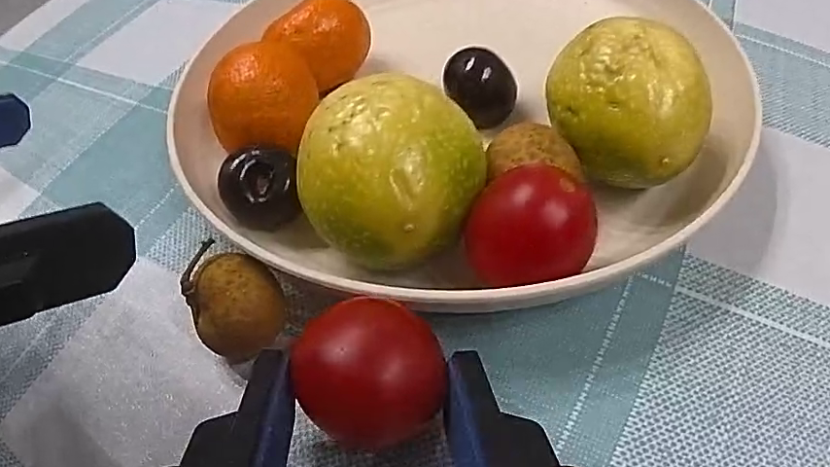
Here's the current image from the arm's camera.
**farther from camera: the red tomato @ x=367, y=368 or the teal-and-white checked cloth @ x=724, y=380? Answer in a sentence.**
Seen from the camera, of the red tomato @ x=367, y=368 and the teal-and-white checked cloth @ x=724, y=380 the further one is the teal-and-white checked cloth.

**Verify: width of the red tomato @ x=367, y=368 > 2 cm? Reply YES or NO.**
YES.

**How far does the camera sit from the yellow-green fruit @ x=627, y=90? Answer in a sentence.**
The yellow-green fruit @ x=627, y=90 has a depth from the camera of 14.6 cm.

